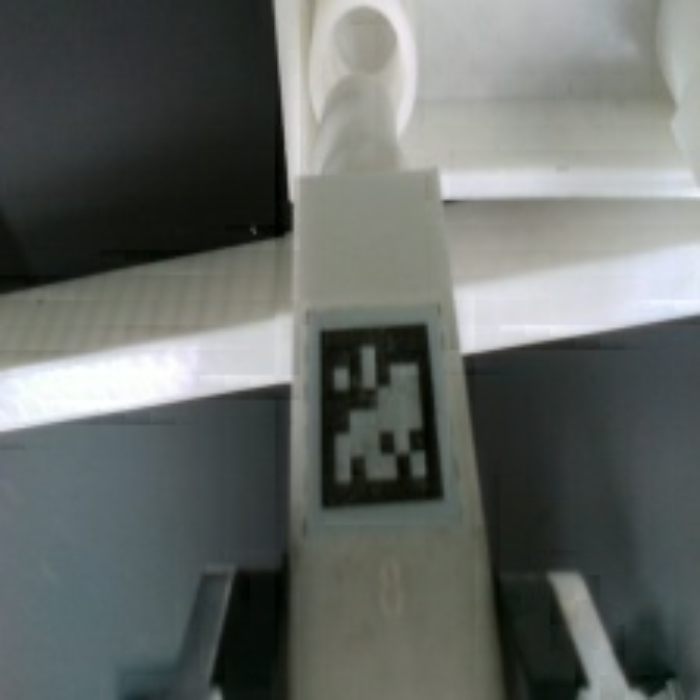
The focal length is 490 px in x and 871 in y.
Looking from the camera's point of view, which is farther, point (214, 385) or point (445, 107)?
point (214, 385)

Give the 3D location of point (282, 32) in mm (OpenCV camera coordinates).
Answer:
(-22, -53, 148)

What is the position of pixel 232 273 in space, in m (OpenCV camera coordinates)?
(-0.051, -0.017, 0.207)

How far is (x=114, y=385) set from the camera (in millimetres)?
209

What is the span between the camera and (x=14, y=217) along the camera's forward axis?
0.692 feet

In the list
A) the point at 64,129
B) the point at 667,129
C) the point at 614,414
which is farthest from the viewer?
the point at 614,414

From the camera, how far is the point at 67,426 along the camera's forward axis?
26.7 centimetres

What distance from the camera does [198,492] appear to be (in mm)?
288

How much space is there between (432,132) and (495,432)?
0.120 metres

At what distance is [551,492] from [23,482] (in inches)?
11.97

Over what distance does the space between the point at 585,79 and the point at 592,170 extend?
2.6 centimetres

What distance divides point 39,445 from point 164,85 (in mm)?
160

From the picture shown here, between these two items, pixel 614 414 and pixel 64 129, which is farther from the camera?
pixel 614 414

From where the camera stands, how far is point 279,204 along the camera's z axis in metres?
0.205

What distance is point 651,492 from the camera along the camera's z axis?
0.278 metres

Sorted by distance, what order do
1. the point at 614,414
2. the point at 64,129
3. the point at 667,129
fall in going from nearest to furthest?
the point at 667,129, the point at 64,129, the point at 614,414

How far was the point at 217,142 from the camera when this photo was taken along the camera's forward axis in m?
0.194

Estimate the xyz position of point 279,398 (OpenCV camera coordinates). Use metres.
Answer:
(-0.039, 0.016, 0.255)

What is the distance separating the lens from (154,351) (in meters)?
0.201

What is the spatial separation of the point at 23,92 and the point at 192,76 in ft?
0.217

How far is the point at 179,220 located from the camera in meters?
0.209

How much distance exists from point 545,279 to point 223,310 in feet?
0.409
